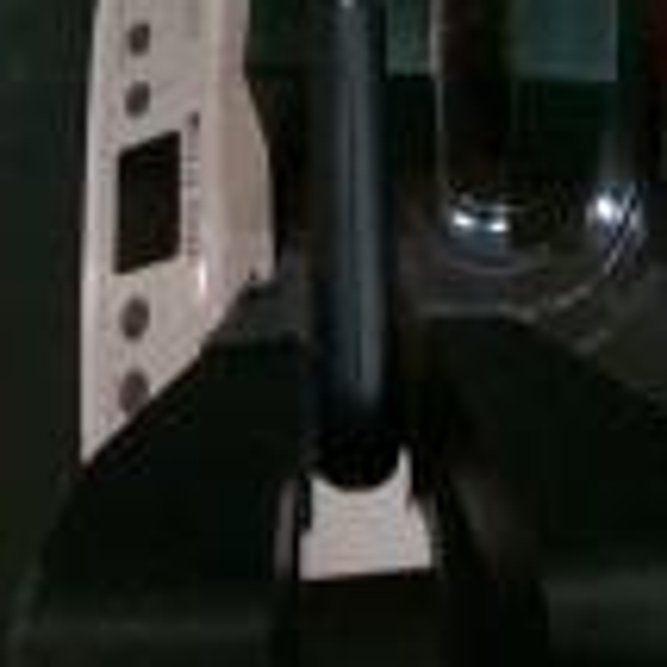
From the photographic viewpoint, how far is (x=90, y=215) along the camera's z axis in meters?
0.280

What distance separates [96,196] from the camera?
28.1 centimetres

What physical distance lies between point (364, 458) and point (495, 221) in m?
0.139

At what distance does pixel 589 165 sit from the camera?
252 millimetres

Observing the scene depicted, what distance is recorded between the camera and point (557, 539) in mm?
79

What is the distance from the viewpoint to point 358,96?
0.441 feet

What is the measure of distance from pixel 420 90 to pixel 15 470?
0.144m

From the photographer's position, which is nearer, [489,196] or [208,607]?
[208,607]

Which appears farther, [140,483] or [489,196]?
[489,196]

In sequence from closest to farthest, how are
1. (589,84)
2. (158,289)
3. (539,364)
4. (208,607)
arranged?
(208,607) < (539,364) < (589,84) < (158,289)

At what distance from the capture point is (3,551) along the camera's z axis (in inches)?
11.00

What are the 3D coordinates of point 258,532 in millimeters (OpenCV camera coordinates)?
(-6, 12, 82)

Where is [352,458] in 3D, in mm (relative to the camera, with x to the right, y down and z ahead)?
(2, 12, 128)

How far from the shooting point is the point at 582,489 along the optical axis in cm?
8.4

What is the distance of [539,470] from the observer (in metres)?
0.087

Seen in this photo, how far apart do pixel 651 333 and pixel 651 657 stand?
17.8 centimetres

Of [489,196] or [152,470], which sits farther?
[489,196]

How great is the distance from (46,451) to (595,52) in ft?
0.566

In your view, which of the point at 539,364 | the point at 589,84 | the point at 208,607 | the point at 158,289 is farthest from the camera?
the point at 158,289

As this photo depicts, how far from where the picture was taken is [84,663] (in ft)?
0.241

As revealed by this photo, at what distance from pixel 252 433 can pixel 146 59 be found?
0.680 ft

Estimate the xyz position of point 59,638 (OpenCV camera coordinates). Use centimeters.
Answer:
(-2.0, 1.7, 7.4)
